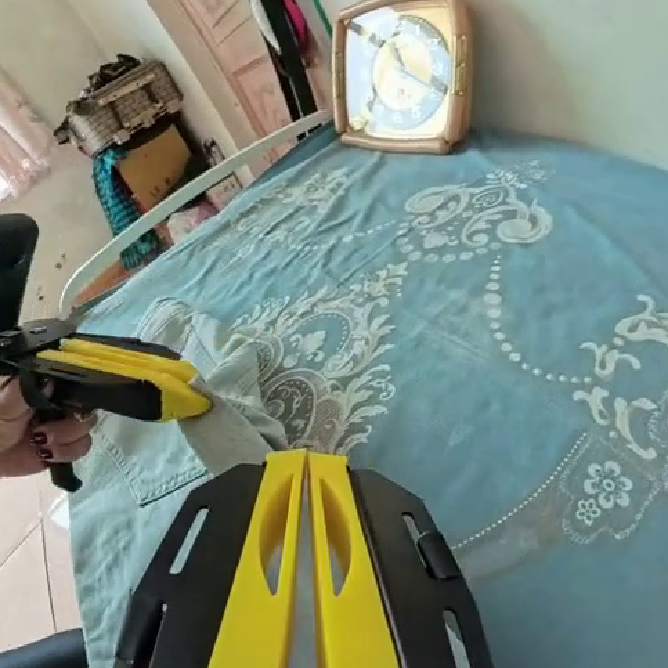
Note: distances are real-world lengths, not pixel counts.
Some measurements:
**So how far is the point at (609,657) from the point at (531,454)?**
6.7 inches.

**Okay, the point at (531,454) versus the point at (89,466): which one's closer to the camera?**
The point at (531,454).

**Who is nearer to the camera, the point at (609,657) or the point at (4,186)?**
The point at (609,657).

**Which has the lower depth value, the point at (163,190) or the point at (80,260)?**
The point at (163,190).

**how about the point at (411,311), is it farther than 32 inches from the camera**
No.

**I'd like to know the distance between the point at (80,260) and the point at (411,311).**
124.0 inches.

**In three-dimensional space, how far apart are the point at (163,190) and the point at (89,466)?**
91.9 inches.

